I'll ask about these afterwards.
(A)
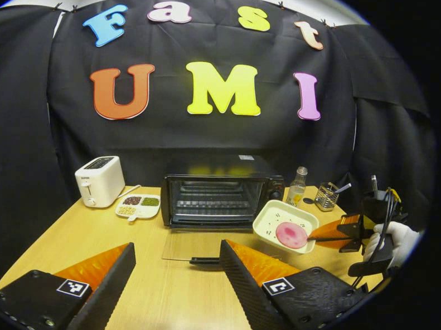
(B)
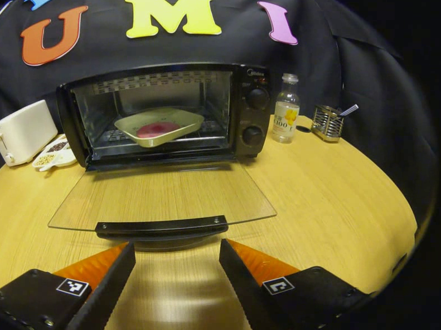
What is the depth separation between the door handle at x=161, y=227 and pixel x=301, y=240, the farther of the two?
41 mm

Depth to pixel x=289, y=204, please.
245 mm

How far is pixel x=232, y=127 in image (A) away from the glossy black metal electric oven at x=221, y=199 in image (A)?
380 mm

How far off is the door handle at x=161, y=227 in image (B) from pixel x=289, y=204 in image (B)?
183 mm

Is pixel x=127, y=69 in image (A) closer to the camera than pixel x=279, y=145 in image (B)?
no

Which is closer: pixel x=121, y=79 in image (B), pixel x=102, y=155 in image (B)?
pixel x=121, y=79 in image (B)

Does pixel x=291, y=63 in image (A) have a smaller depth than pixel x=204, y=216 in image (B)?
no

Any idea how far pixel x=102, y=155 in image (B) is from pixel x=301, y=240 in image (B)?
341 mm

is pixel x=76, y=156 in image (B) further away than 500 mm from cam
no

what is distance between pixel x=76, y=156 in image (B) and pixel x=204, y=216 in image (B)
239 mm

